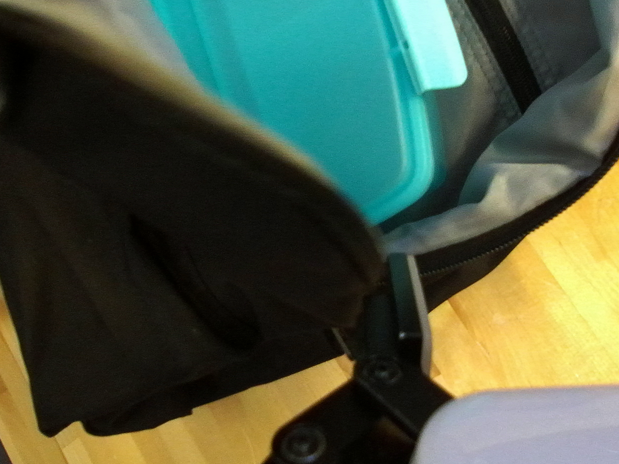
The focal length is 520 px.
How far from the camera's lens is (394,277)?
131 millimetres

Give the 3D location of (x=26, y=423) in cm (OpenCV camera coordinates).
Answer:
(-25.1, 17.1, 48.0)

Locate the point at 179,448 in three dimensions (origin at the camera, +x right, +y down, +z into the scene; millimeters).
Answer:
(-98, 164, 401)

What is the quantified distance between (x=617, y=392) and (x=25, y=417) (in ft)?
1.707

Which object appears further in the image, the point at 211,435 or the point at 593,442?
the point at 211,435

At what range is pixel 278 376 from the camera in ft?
1.120

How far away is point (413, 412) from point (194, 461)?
0.347 m

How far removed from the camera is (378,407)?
0.322 ft

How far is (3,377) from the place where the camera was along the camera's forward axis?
1.601 ft

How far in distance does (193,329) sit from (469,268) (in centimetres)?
15.2

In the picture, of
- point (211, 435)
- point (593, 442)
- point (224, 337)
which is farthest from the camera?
point (211, 435)

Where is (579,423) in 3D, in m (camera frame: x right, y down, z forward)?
(0.039, 0.027, 0.072)

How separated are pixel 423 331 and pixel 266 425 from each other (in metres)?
0.280

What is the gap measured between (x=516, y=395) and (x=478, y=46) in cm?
21.8

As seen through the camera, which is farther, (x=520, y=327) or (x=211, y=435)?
(x=211, y=435)

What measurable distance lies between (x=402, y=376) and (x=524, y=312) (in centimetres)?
20.1

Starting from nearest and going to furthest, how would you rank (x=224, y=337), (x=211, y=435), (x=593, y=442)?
1. (x=593, y=442)
2. (x=224, y=337)
3. (x=211, y=435)

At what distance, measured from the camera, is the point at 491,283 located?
283mm

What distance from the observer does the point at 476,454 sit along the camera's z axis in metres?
0.070

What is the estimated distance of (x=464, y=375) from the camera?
296 mm

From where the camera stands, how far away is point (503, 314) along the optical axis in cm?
28.2

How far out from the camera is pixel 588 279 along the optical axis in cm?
26.1
